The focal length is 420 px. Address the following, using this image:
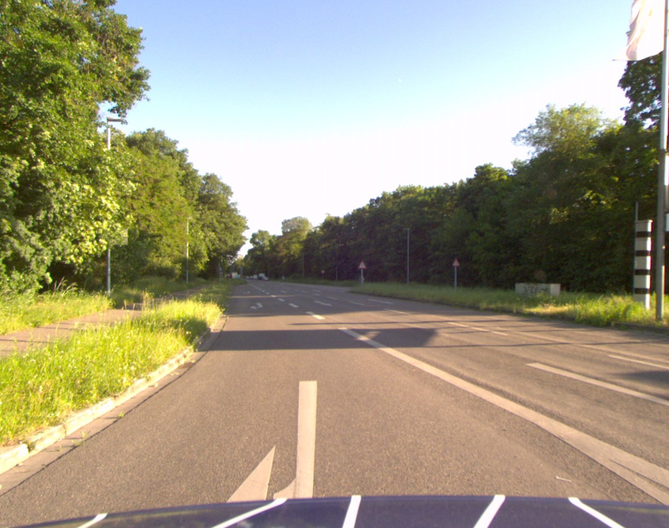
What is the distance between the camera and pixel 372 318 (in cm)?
1621

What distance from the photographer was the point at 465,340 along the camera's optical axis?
10.6 m

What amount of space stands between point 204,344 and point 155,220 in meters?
37.0

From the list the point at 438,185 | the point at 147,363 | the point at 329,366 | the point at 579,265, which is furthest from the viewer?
the point at 438,185

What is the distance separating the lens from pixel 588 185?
112ft

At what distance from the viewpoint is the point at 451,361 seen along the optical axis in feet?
26.8

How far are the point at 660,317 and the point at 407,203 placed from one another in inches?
2236

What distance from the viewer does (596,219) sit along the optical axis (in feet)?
109

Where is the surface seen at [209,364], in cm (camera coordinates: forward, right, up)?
(850, -243, -201)

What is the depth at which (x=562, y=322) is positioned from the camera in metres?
13.0

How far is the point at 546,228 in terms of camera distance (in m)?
34.4

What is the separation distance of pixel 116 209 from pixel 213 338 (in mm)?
7766

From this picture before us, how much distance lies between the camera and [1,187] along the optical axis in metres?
13.4

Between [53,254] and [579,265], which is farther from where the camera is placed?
[579,265]

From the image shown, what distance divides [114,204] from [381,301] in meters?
15.2

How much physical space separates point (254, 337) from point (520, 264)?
1495 inches

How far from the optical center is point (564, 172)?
34005 millimetres

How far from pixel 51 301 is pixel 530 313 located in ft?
60.9

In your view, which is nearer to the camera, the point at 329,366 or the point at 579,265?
the point at 329,366

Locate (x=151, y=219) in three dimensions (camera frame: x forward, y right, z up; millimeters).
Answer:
(43782, -17973, 4375)

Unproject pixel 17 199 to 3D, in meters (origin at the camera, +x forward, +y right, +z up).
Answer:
(14.24, -10.02, 2.01)

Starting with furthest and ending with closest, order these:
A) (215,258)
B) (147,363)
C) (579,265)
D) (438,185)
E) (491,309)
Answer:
(215,258) → (438,185) → (579,265) → (491,309) → (147,363)

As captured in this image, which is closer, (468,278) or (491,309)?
(491,309)
